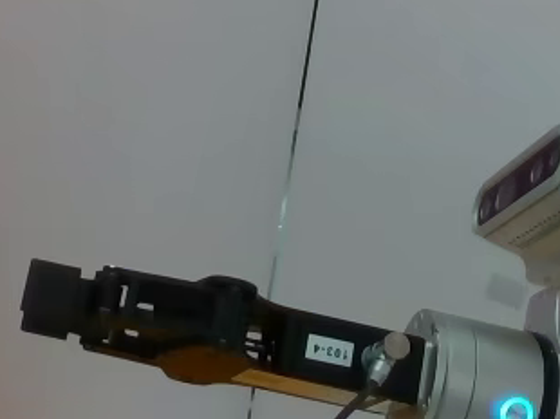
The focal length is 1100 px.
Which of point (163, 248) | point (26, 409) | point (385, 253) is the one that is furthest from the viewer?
point (385, 253)

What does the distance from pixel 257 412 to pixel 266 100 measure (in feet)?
0.85

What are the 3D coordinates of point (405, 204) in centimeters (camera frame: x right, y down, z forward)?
(10.2, -0.3, 89.9)

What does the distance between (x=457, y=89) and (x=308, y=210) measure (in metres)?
0.16

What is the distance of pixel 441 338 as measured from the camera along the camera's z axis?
0.44m

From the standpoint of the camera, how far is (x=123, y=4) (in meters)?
0.71

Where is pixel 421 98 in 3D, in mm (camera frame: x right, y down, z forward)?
(115, -89, 906)

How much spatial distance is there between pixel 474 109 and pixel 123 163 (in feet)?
1.02

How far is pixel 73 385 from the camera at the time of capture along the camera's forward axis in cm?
68.6

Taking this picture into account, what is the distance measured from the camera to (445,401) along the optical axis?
436mm

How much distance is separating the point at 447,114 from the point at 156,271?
283 mm

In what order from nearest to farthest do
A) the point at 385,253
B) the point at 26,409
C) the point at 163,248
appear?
the point at 26,409
the point at 163,248
the point at 385,253

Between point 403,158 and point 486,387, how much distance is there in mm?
480

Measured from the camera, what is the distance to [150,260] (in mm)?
759

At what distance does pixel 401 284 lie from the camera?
0.89 metres

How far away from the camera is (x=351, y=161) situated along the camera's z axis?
92.0 cm

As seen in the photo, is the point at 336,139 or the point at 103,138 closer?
the point at 103,138

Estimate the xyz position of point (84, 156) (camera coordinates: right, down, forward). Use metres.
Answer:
(-0.120, -0.033, 0.679)

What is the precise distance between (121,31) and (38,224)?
142 mm

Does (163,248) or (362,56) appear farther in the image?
(362,56)

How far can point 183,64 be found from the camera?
77.5cm

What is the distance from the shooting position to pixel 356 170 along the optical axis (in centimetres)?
91.7

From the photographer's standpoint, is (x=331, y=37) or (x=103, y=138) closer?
(x=103, y=138)
